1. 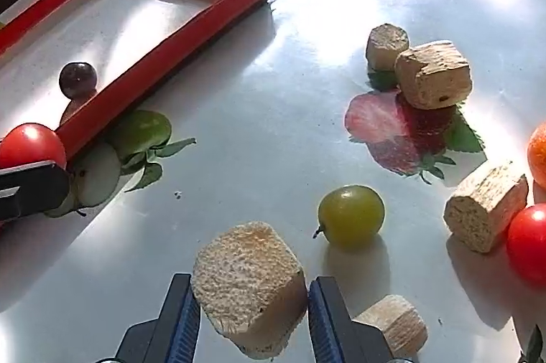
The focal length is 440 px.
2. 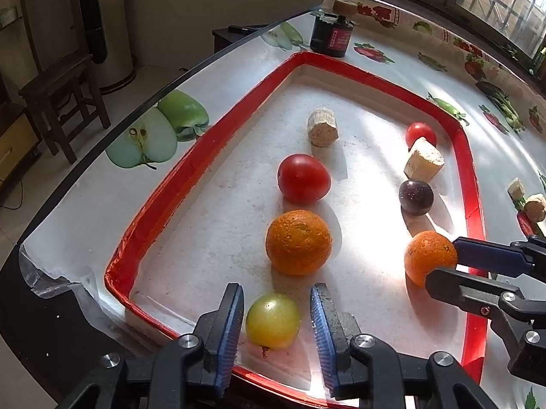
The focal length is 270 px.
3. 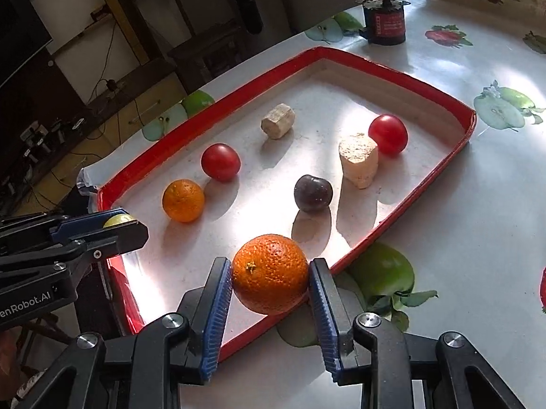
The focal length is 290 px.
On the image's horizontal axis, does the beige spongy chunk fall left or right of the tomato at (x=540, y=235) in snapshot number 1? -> left
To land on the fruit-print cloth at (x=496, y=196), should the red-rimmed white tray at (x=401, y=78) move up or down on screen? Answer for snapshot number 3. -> down
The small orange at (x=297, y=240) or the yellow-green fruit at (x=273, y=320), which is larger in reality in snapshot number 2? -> small orange
